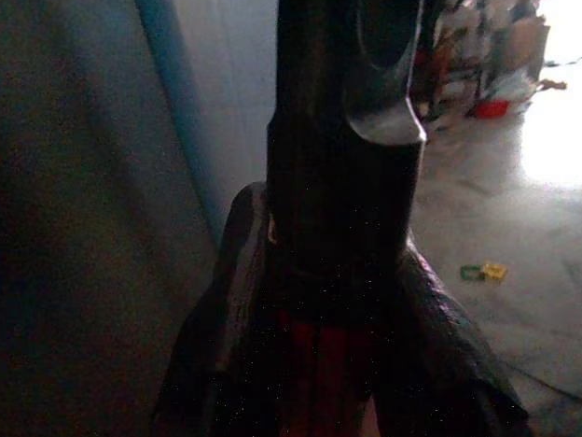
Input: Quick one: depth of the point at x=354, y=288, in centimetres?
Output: 6.5
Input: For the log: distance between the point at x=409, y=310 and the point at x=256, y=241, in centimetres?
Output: 3.0
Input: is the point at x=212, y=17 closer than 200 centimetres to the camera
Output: Yes
